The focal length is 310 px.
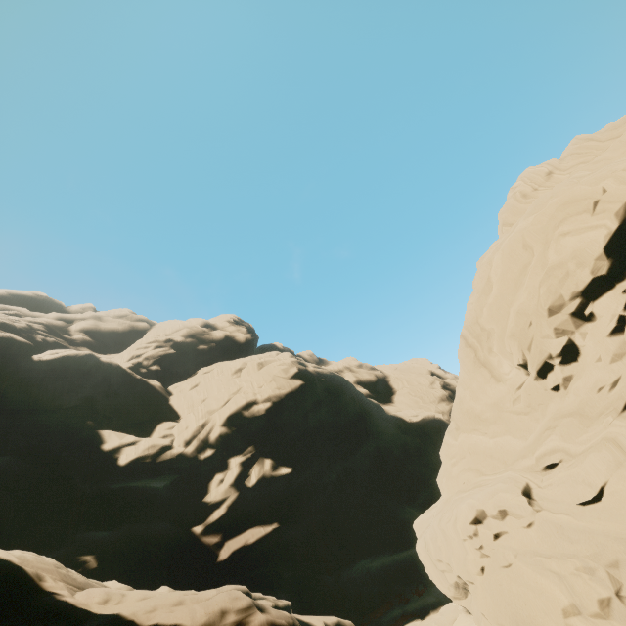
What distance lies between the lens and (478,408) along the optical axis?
2273cm

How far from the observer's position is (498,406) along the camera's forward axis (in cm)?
2156

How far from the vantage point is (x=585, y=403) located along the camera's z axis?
1658cm

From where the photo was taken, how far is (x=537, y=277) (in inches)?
766

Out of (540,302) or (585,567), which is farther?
(540,302)

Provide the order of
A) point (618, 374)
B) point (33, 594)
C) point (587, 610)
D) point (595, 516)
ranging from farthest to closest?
1. point (618, 374)
2. point (595, 516)
3. point (587, 610)
4. point (33, 594)

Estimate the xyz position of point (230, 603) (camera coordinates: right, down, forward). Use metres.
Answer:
(-2.05, 7.19, 7.76)

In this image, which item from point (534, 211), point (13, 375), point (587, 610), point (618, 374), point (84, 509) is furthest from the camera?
point (13, 375)

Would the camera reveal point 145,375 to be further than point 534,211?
Yes

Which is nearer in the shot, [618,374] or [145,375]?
[618,374]

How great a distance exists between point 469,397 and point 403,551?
30054 millimetres

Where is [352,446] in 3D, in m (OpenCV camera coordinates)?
(6.39, 21.54, 50.50)

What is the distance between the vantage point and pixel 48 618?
7.01m

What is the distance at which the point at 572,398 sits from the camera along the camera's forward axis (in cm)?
1738

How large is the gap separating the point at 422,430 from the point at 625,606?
2207 inches

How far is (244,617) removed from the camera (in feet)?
24.8

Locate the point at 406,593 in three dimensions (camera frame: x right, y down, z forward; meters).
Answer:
(11.23, 33.69, 37.62)

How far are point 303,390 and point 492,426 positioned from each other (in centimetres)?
3282

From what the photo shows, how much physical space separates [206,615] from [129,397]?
52126 mm

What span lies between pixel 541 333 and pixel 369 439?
41.0 meters

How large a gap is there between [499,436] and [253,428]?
3275 centimetres

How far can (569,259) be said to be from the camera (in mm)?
17547

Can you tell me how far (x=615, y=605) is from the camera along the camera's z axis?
12.1m
